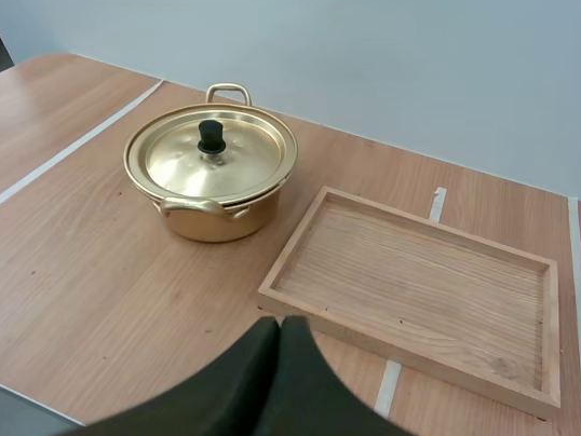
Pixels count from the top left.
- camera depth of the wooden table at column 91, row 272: 39.5 cm
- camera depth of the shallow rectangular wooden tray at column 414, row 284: 41.0 cm
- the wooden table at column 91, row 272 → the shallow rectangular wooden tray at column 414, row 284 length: 31.0 cm
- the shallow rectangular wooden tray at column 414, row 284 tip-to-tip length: 25.9 cm
